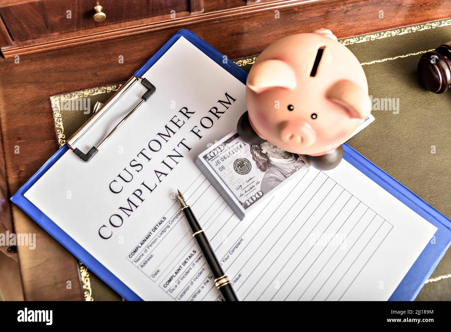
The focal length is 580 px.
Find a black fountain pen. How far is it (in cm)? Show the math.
Position in the image: (208, 253)
Endpoints: (177, 190), (231, 300)
Size in the image = √((231 - 177)² + (300 - 190)²) = 123 px
Real size ≈ 10.9 cm
Distance from the camera = focal length × real size / size in the image = 580 × 10.9 / 123 = 51.4 cm
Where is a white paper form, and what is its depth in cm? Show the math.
Position in the image: (252, 249)
Endpoints: (63, 157), (413, 261)
Size in the image = √((413 - 63)² + (261 - 157)²) = 365 px
Real size ≈ 33.6 cm
Distance from the camera = focal length × real size / size in the image = 580 × 33.6 / 365 = 53.4 cm
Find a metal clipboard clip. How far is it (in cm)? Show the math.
Position in the image: (103, 111)
Endpoints: (74, 153), (146, 79)
Size in the image = √((146 - 74)² + (153 - 79)²) = 103 px
Real size ≈ 9.9 cm
Distance from the camera = focal length × real size / size in the image = 580 × 9.9 / 103 = 55.7 cm
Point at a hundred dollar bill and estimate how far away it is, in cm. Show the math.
Position in the image: (247, 171)
Endpoints: (197, 167), (305, 171)
Size in the image = √((305 - 197)² + (171 - 167)²) = 108 px
Real size ≈ 10.0 cm
Distance from the camera = focal length × real size / size in the image = 580 × 10.0 / 108 = 53.7 cm
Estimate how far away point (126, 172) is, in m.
0.54
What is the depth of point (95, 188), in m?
0.54
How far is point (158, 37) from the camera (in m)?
0.59
